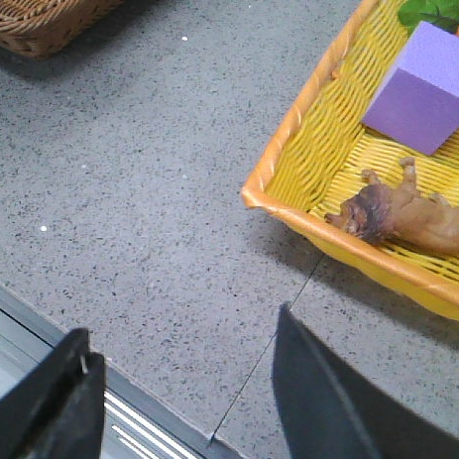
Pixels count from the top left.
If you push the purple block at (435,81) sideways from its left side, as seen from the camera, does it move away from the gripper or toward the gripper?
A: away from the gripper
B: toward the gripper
A

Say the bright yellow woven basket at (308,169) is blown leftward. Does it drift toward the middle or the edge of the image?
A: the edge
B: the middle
B

